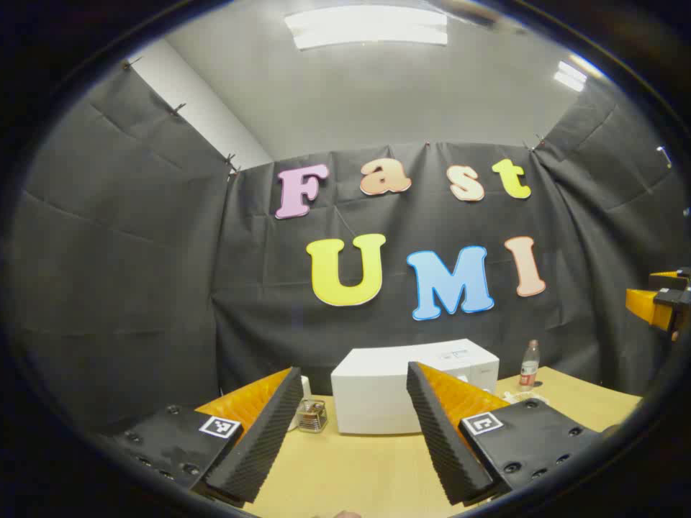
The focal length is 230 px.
Of the surface at [182, 209] and the white microwave oven @ [392, 392], the more distant from the viewpoint is the surface at [182, 209].
Comparing the surface at [396, 113] with the surface at [191, 388], the nearer to the camera is the surface at [191, 388].
The surface at [468, 420] sits 2 in from the camera.
Checking the surface at [226, 336] against the surface at [350, 103], the farther from the camera turns out to be the surface at [350, 103].
The distance between the camera and the surface at [166, 221] comes out to 32 in.
